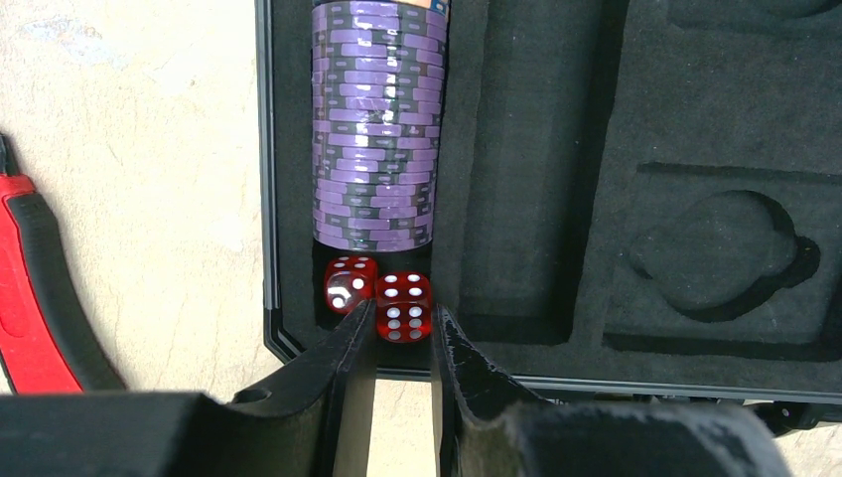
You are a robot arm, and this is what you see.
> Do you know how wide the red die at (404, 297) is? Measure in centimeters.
1.8 centimeters
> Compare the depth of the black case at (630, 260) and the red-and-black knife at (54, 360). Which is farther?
the red-and-black knife
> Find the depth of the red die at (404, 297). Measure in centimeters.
14.1 centimeters
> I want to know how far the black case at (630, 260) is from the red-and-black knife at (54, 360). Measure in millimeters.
254 millimeters
